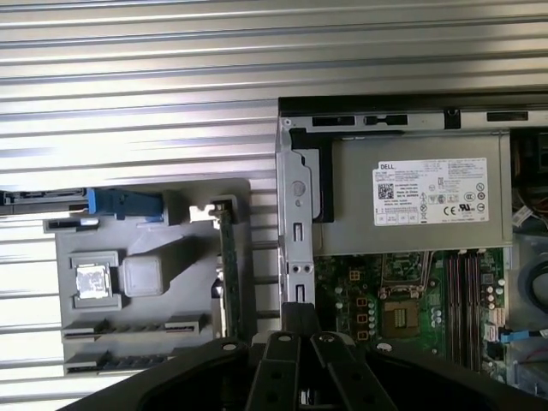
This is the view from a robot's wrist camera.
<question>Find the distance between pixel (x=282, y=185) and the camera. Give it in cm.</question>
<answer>I'd say 21.3 cm.</answer>
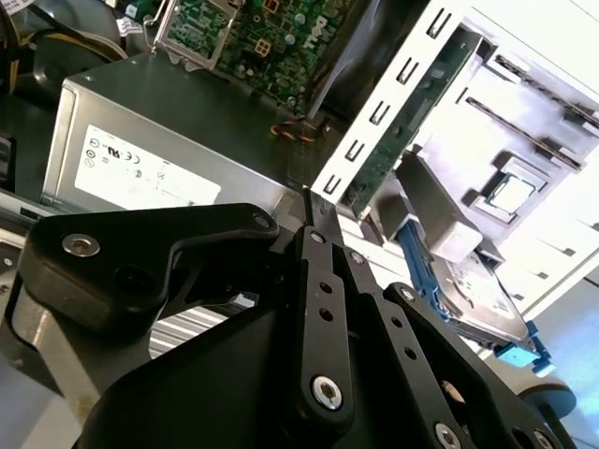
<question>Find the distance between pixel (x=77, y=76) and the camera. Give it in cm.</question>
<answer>I'd say 19.5 cm.</answer>
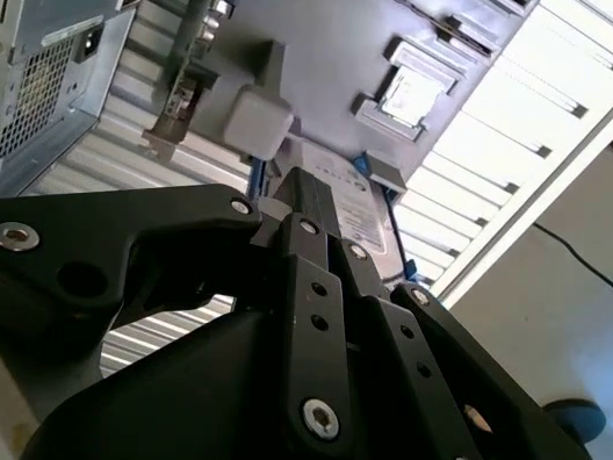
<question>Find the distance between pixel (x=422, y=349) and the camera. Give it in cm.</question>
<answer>I'd say 9.0 cm.</answer>
